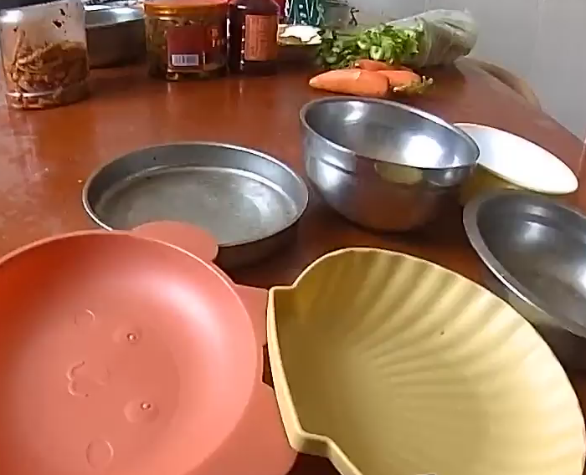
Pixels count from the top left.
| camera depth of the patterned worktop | Not in this picture. |
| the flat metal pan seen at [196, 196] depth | 34 centimetres. |
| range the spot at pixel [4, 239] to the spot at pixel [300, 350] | 20 centimetres. |
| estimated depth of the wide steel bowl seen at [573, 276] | 31 centimetres. |
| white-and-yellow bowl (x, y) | [518, 159] |
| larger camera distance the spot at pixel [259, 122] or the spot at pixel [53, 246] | The spot at pixel [259, 122]. |
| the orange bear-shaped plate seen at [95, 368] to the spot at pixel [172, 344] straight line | 4 centimetres. |
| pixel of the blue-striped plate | Not in the image. |
